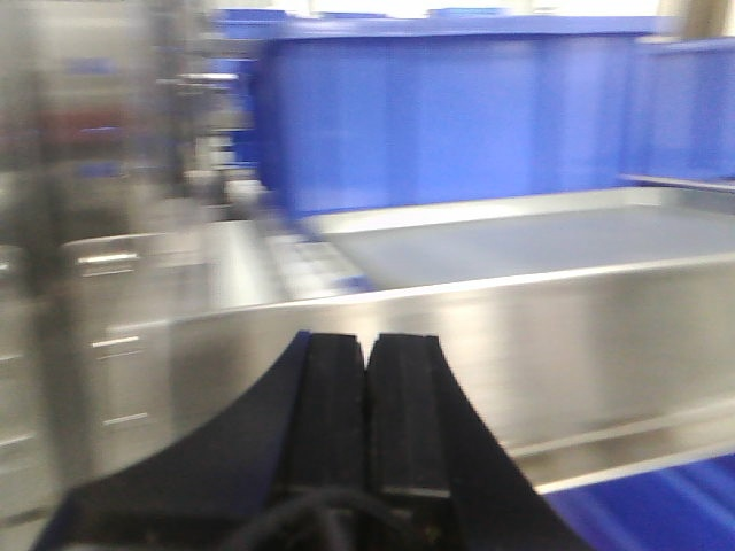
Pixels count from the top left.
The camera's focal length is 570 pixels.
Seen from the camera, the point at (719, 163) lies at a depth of 23.2 inches.
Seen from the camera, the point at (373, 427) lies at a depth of 3.3 inches.
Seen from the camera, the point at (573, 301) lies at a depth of 9.8 inches.
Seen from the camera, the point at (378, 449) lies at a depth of 3.1 inches.
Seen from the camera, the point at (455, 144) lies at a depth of 19.1 inches.
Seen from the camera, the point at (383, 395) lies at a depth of 3.5 inches.
